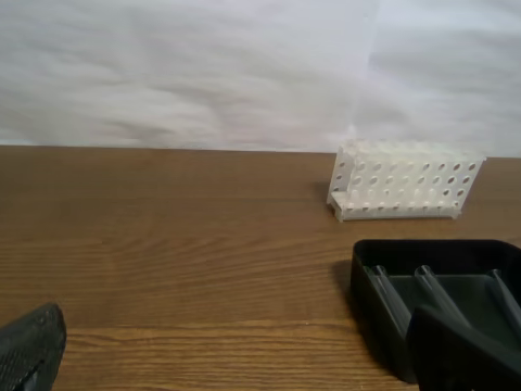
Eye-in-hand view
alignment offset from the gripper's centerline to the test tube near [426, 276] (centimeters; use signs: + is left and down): [-18.3, 15.9]
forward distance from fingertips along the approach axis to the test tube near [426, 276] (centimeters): 22.5
